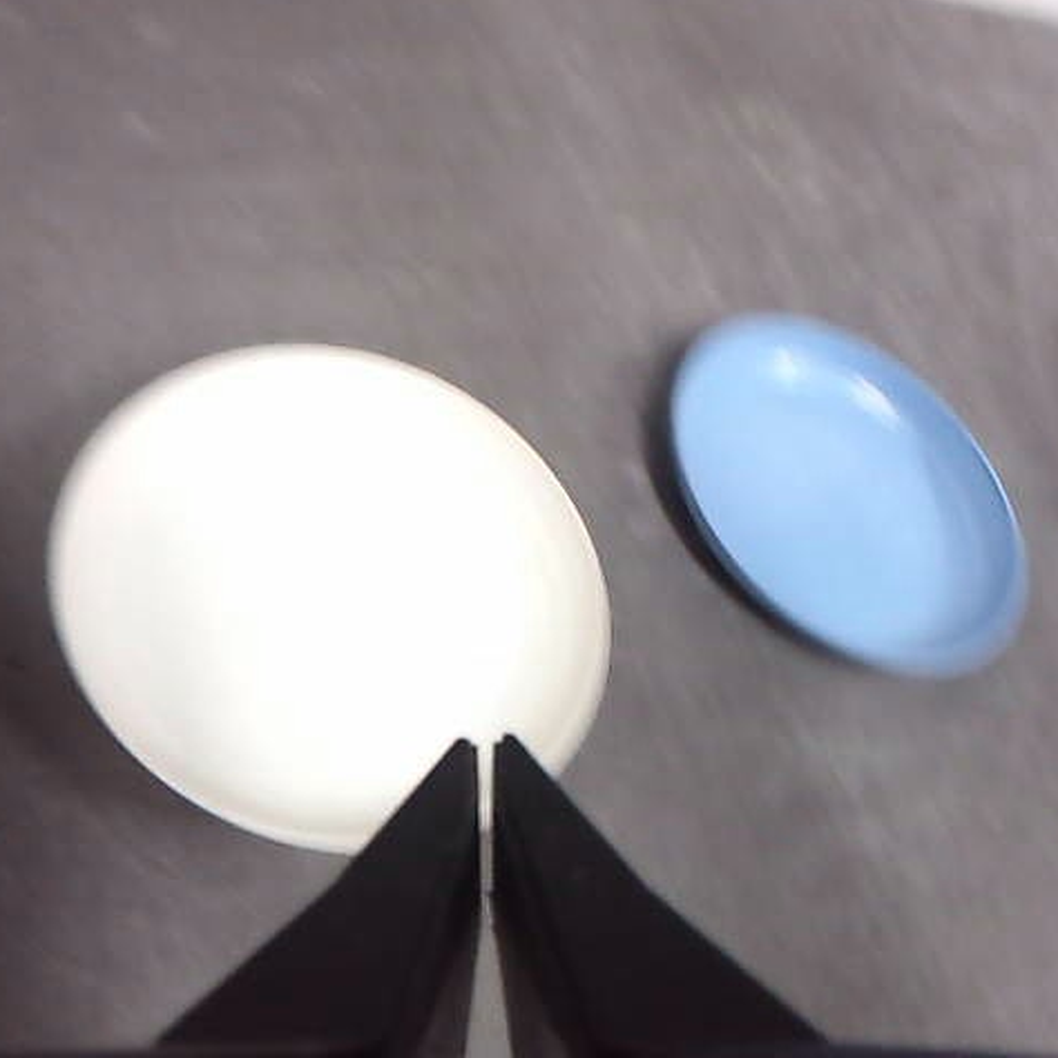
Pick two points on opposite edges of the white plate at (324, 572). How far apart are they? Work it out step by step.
Actual span ≈ 20.0 cm
Edge pixels: (81, 681), (563, 492)
Span in pixels = sqrt((563 - 81)^2 + (681 - 492)^2) = 518 px
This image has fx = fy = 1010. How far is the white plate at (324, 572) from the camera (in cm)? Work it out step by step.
Depth = focal length * actual span / span in pixels = 1010 * 20.0 / 518 = 39.0 cm
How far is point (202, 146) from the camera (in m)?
0.479
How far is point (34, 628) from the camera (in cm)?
34.2
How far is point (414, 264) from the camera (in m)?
0.493
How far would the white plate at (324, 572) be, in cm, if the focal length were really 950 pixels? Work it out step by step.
Depth = focal length * actual span / span in pixels = 950 * 20.0 / 518 = 36.7 cm
